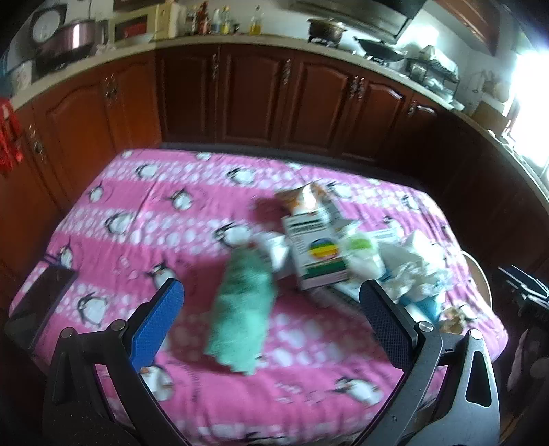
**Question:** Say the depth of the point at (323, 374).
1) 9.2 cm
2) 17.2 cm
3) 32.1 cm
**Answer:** 2

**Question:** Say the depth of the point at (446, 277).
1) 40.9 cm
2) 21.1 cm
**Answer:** 2

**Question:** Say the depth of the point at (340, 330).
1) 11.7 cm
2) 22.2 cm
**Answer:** 2

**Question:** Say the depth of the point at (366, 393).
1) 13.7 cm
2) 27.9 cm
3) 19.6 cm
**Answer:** 1

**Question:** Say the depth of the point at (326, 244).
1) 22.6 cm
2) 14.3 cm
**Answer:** 1

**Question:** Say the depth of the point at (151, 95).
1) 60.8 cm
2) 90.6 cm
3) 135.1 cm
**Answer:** 2

